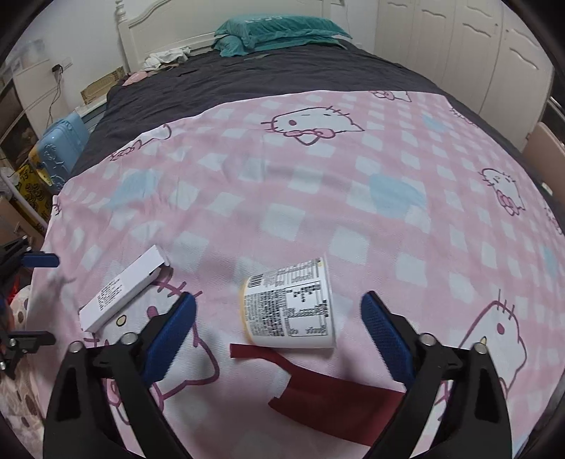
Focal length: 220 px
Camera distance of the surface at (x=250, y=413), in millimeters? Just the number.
126
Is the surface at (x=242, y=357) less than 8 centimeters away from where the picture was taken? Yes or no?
No.
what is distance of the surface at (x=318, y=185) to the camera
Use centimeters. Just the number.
24.1
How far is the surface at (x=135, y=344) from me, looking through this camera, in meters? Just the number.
0.062
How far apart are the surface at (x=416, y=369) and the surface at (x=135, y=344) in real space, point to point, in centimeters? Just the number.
10.5
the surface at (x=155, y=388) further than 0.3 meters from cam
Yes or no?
No.
